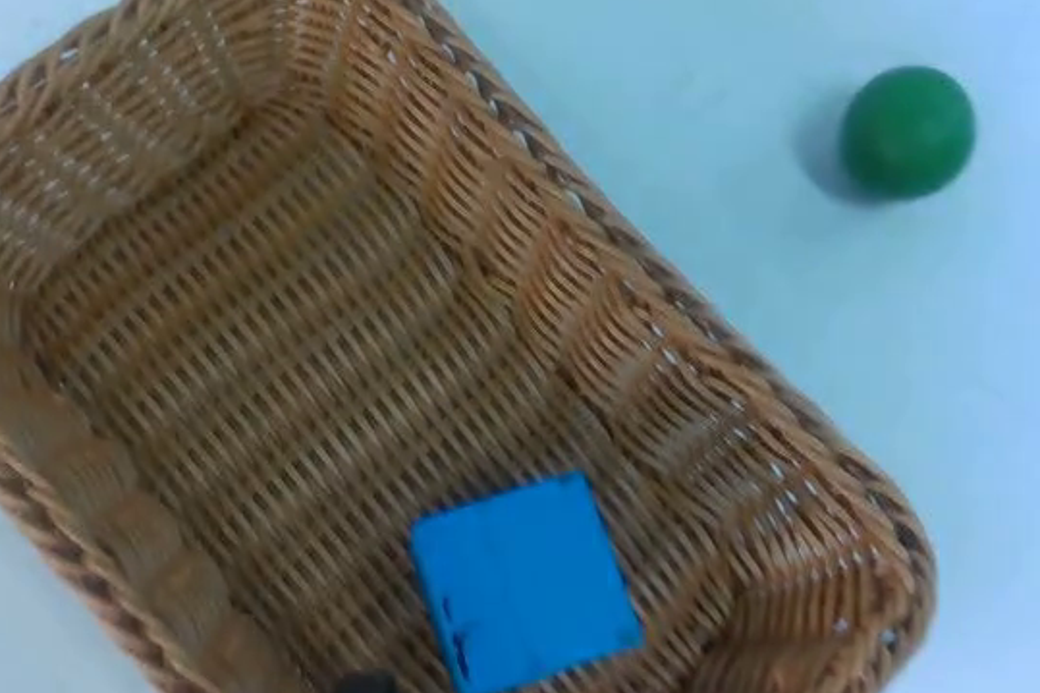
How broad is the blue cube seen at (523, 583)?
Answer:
About 0.051 metres.
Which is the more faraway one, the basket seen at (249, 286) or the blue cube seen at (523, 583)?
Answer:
The basket.
